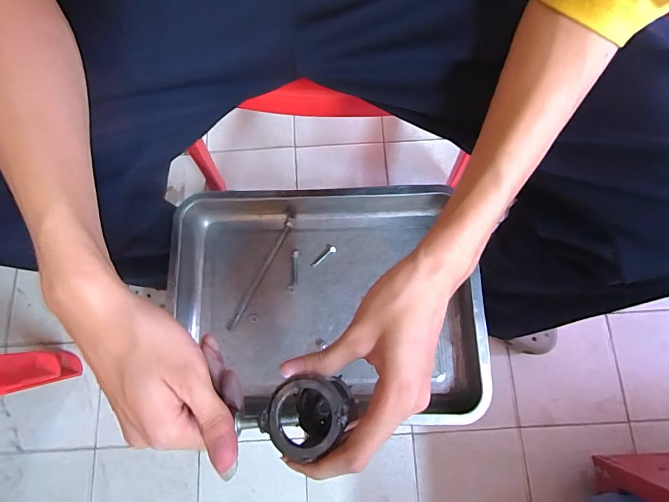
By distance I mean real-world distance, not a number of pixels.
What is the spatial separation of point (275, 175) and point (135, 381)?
2.201 feet

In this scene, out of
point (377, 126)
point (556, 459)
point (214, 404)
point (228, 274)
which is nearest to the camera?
point (214, 404)

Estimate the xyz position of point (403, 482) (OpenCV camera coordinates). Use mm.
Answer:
(125, 419, 679)

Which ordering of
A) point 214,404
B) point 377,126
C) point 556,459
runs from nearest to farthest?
point 214,404 < point 556,459 < point 377,126

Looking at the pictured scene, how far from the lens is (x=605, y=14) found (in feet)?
0.739

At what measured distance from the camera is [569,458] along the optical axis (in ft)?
2.297

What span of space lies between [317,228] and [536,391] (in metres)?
0.543

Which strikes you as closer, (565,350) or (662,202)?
(662,202)

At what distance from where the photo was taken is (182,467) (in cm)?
71.0

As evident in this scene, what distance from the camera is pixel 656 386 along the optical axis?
0.708 meters

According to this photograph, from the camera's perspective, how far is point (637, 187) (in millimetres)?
249

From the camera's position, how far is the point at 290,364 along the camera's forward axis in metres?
0.247

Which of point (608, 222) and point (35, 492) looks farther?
point (35, 492)

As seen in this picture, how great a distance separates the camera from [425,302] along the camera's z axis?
9.04 inches

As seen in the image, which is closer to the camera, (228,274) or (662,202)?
(662,202)

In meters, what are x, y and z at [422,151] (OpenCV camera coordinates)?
(0.199, -0.224, 0.846)

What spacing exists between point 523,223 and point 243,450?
0.644m

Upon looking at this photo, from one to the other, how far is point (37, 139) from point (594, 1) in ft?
1.148

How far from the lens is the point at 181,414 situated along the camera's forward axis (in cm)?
22.4

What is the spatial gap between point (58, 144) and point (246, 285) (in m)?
0.305

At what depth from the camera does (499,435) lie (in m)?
0.707

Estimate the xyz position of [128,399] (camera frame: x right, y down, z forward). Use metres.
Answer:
(-0.118, 0.085, 0.215)

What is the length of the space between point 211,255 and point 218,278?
0.035m
